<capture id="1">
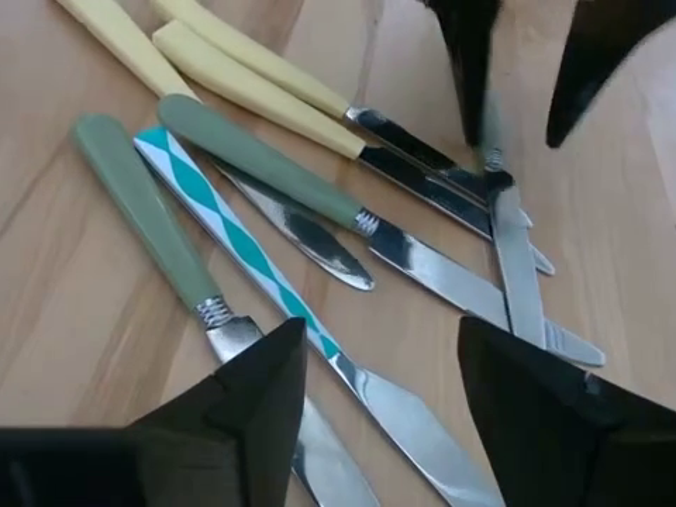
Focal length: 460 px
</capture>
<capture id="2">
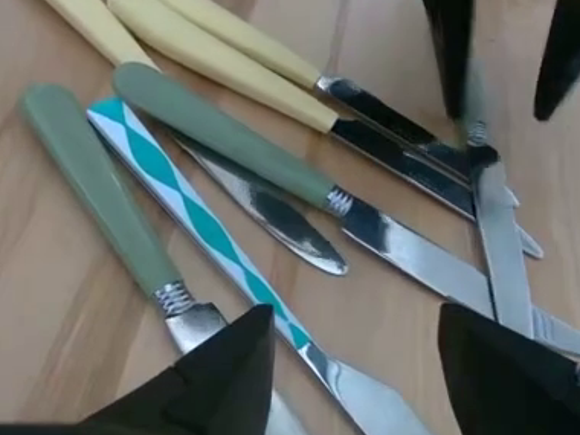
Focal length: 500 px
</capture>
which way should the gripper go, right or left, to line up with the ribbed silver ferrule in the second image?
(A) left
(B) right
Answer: A
